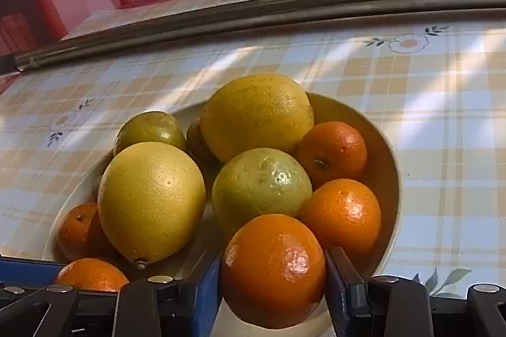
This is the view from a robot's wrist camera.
Scanning the photo bottom row first and moving up, which gets encountered earlier, the bright orange mandarin at pixel (272, 280) or the yellow fruit at pixel (152, 191)?
=> the bright orange mandarin
Which side of the yellow fruit at pixel (152, 191) needs a block so the bright orange mandarin at pixel (272, 280) can't slide sideways into it, right or left, from the camera's view?
=> right
Is the sign of range_to(the bright orange mandarin at pixel (272, 280)) minus range_to(the yellow fruit at pixel (152, 191)) positive or negative?
=> negative
Would the bright orange mandarin at pixel (272, 280) need a longer hook than the yellow fruit at pixel (152, 191) to pull it in to the camera?
=> no
With the camera turned upside down around its lens axis, which side of the yellow fruit at pixel (152, 191) would the bright orange mandarin at pixel (272, 280) be on, left or right?
=> left
